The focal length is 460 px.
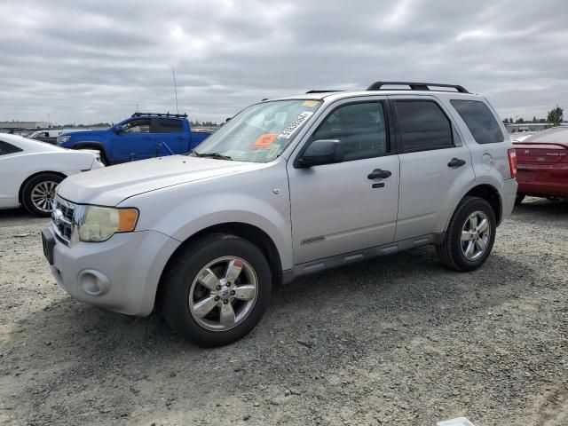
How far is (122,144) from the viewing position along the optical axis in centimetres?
1335

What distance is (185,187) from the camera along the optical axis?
10.1 feet

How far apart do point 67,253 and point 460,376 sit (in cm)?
265

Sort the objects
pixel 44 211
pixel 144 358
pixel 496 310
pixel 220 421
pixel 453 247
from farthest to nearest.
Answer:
pixel 44 211
pixel 453 247
pixel 496 310
pixel 144 358
pixel 220 421

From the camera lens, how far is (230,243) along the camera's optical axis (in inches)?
125

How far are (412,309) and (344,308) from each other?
57 centimetres

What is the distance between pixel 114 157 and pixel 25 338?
34.8 ft

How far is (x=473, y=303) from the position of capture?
4.02m

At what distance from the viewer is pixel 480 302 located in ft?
13.3

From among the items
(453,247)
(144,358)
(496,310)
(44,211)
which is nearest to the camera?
(144,358)

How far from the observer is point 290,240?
3.53 meters

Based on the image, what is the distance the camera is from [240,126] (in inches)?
171

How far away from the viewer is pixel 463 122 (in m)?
4.73

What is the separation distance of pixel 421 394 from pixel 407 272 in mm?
2190

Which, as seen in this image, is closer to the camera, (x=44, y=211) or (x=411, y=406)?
(x=411, y=406)

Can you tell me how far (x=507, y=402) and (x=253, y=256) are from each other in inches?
70.7

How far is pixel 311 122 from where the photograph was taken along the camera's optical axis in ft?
12.2

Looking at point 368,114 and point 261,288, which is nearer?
point 261,288

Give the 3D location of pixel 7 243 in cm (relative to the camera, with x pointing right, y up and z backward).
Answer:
(-362, -40, -608)

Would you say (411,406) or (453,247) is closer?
(411,406)

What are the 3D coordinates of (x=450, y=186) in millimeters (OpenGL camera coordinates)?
(1605, 253, -4480)

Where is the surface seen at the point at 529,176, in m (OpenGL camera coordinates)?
(4.06, 0.61, -7.69)

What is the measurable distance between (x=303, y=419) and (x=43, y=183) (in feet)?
22.4
